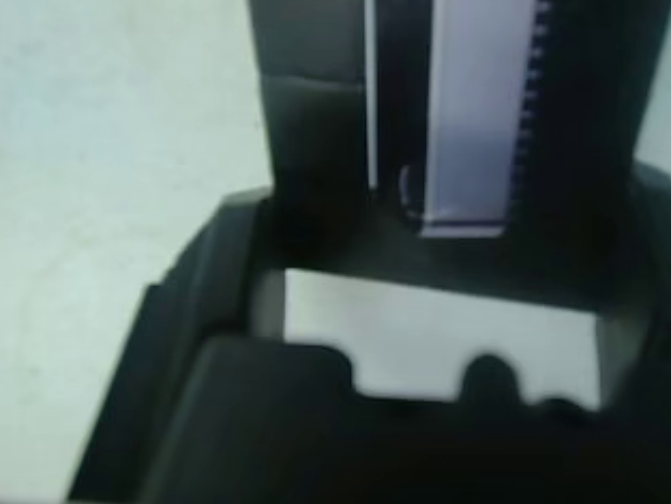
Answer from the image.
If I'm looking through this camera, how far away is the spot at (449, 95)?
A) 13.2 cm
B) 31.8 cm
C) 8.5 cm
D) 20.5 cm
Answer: C
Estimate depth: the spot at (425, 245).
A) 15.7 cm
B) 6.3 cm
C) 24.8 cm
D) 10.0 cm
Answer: D
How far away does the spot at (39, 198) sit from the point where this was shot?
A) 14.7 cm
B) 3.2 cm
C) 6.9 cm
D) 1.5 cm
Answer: A
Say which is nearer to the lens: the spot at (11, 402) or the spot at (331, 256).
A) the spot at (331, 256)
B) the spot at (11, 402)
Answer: A
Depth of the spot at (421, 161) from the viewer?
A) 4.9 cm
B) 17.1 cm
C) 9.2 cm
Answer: C
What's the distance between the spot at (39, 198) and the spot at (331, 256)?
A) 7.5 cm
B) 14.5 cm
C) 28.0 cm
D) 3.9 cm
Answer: A
